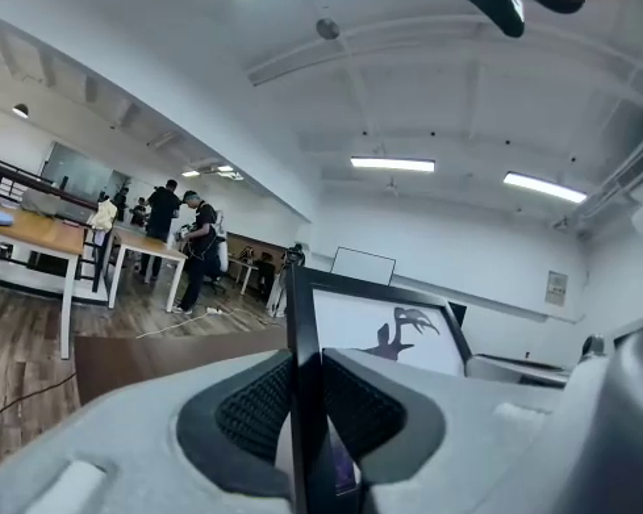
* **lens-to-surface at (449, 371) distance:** 0.153 m
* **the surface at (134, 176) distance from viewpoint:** 3.507 m
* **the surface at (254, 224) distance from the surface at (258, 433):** 5.252 m
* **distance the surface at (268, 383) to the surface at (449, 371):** 0.165 m
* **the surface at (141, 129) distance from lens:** 3.098 m
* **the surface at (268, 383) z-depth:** 0.082 m
